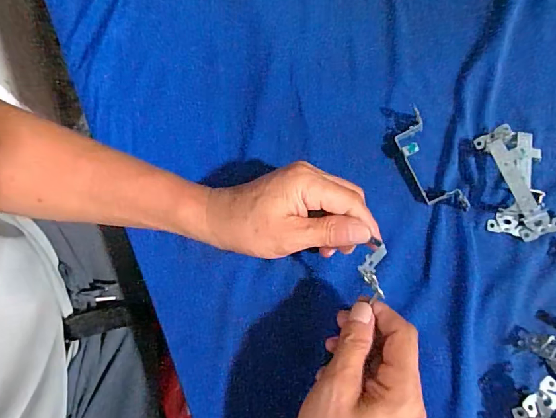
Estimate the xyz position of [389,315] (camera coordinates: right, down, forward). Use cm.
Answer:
(7.8, 7.5, 27.9)

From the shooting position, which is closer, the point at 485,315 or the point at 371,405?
the point at 371,405

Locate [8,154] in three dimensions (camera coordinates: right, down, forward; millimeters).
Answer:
(-194, -39, 297)

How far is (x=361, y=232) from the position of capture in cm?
29.2

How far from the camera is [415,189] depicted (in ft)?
1.209

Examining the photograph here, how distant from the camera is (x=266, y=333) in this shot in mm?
349

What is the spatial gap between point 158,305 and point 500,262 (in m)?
0.303

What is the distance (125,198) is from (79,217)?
0.155 ft

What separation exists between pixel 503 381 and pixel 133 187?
0.328 m

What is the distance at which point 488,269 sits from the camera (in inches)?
13.46

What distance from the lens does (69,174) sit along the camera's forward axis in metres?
0.307

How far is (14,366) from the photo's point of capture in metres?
0.303

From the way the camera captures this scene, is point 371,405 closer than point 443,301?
Yes

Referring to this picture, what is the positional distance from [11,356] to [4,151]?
15.0cm

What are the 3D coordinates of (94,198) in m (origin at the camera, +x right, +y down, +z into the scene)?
(-0.142, -0.008, 0.317)

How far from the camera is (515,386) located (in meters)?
0.308

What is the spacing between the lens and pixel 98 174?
30.9 centimetres

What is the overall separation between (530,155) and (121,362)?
44.2 cm

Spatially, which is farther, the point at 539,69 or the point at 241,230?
the point at 539,69

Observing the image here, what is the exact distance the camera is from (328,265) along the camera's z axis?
349 mm

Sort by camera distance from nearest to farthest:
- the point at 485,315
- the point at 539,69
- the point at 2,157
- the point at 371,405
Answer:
the point at 371,405 < the point at 2,157 < the point at 485,315 < the point at 539,69

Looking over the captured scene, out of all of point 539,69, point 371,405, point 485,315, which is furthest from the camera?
point 539,69

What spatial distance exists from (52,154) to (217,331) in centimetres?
19.4
